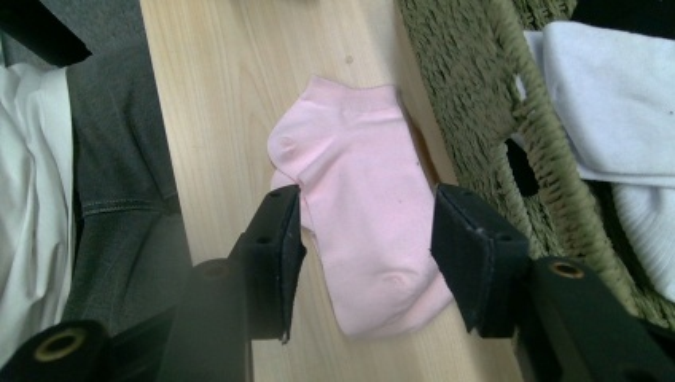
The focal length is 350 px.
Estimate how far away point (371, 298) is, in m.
0.20
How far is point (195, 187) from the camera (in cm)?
25.3
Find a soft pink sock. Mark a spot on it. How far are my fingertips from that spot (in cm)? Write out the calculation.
Where the fingertips would meet: at (364, 210), depth: about 11.2 cm
Soft pink sock: at (341, 147), depth: about 23.8 cm
Ahead = object depth - fingertip depth = 23.8 - 11.2 = 12.6 cm
Right of the fingertips: about -0.6 cm
Down from the fingertips: about -3.6 cm
Total distance = sqrt(ahead^2 + right^2 + down^2) = sqrt(12.6^2 + (-0.6)^2 + (-3.6)^2) = 13.1 cm
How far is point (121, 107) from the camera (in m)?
0.35
